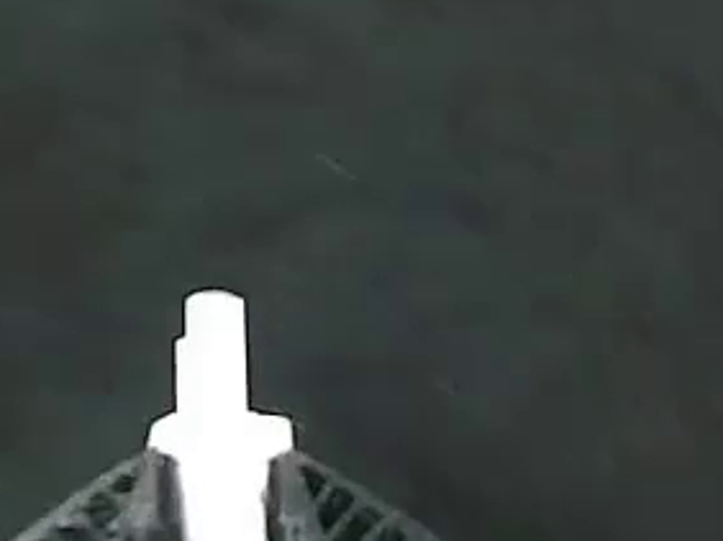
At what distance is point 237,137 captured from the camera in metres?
0.177

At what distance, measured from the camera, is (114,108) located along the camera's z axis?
175mm

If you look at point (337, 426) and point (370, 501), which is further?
point (337, 426)

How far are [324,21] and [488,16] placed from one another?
2.6cm

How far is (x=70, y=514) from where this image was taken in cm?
11.1

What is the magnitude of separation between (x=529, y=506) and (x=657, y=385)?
2.8 cm

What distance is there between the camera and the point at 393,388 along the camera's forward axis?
0.565 feet

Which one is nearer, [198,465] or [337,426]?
[198,465]

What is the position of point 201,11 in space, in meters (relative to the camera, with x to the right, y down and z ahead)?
(-0.025, -0.040, 0.180)

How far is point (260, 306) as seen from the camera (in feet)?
0.564

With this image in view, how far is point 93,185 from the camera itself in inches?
6.75

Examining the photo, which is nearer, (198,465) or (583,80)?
(198,465)

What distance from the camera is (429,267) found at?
0.177 meters

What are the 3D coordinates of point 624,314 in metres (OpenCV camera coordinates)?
(0.040, 0.007, 0.181)

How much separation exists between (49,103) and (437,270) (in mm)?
63

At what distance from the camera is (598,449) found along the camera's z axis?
0.176m

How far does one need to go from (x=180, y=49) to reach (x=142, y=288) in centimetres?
3.8
